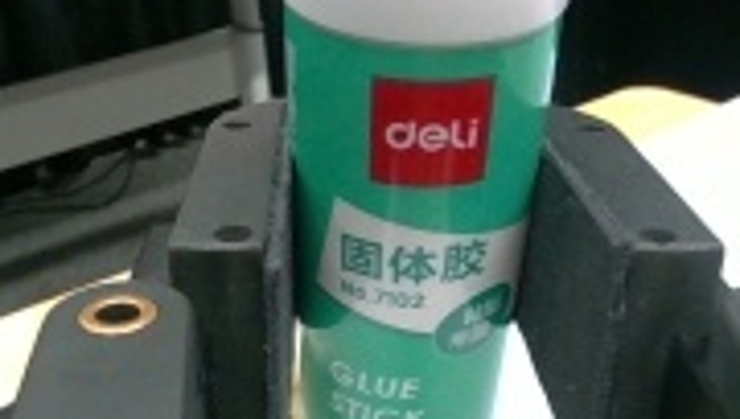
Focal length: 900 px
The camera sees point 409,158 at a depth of 0.09 m.
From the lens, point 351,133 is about 0.09 m away.
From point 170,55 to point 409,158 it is 1.75 m.
